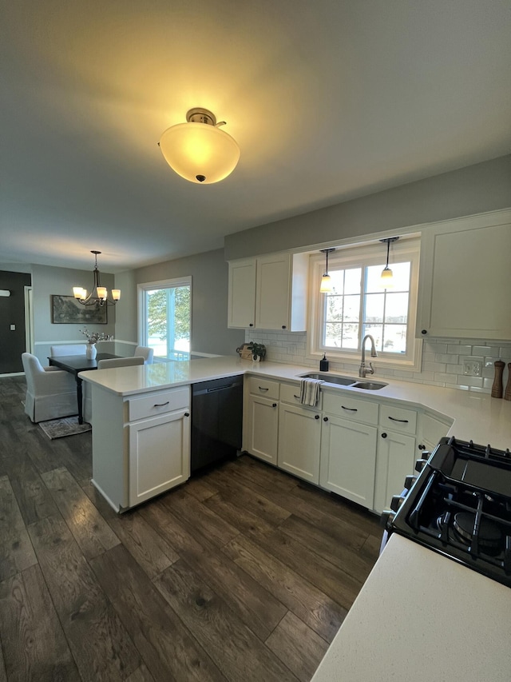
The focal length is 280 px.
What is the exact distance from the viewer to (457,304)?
183cm

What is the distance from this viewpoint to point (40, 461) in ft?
8.64

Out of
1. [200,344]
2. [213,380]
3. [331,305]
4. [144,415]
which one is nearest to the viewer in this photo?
[144,415]

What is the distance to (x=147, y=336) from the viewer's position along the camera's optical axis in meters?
5.55

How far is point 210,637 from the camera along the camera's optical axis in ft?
4.05

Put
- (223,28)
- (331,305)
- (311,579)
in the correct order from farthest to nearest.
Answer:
(331,305) → (311,579) → (223,28)

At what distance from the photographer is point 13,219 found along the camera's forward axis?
2.94m

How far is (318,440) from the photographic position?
227cm

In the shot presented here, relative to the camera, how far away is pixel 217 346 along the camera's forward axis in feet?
13.3

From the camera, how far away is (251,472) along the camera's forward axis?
256cm

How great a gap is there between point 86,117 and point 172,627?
2.49 meters

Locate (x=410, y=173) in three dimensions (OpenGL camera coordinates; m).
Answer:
(1.04, 1.12, -1.87)

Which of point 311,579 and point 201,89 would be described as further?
point 311,579

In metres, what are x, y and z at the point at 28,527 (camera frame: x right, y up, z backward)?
(-1.48, -1.22, -1.83)

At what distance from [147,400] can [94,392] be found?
0.51m

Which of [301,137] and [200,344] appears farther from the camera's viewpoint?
[200,344]

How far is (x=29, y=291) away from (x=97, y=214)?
4.83 metres

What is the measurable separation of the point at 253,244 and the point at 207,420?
1910 mm

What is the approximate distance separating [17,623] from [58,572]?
249 mm

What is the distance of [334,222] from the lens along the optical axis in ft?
7.97

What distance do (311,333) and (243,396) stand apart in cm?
97

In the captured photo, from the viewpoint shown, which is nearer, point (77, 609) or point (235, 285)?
point (77, 609)

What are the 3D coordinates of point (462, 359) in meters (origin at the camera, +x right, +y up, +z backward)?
(1.52, -0.14, -2.06)
